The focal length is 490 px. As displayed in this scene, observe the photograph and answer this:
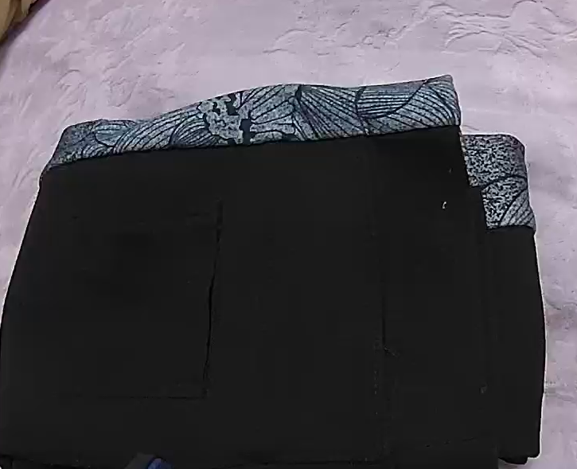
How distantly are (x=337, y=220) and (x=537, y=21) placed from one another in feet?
0.75

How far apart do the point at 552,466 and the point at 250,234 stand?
19.6 centimetres

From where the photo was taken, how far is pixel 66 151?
28.5cm

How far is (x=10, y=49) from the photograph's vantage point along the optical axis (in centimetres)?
42.7

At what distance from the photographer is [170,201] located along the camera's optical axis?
253 mm

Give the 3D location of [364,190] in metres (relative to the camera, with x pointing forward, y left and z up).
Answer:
(0.229, -0.035, 0.021)

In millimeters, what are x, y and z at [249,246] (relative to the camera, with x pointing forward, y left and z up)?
(234, 19, -5)

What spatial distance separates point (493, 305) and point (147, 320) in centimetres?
16.4

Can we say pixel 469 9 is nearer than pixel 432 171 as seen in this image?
No

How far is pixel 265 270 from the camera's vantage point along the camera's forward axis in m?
0.23

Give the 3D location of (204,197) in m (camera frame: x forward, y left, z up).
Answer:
(0.249, 0.043, 0.019)

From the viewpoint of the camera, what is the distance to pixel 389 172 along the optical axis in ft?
0.74

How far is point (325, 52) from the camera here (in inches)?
12.99

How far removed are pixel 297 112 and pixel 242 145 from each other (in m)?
0.03

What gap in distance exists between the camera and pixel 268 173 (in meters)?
0.25

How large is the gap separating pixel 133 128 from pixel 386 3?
0.20 m

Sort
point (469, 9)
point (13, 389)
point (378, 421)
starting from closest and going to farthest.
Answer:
point (378, 421) → point (13, 389) → point (469, 9)

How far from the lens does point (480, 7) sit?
0.31 meters

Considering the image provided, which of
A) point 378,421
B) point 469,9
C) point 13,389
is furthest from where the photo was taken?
point 469,9

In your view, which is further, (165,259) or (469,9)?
(469,9)

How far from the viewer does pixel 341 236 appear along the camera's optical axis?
0.23 m

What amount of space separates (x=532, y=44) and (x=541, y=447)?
0.877 ft

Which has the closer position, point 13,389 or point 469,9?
point 13,389
